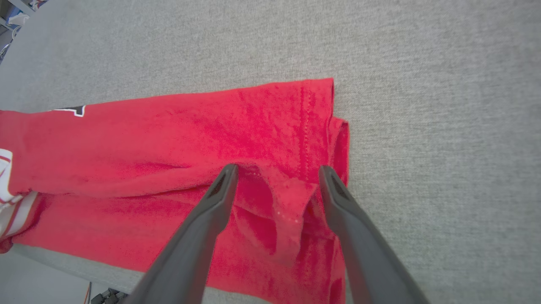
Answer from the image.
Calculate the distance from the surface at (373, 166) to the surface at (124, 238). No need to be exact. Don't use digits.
nineteen centimetres

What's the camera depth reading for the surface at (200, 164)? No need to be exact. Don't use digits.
fourteen centimetres

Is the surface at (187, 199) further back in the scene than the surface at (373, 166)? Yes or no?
yes

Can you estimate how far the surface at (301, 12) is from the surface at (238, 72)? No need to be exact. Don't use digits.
six centimetres

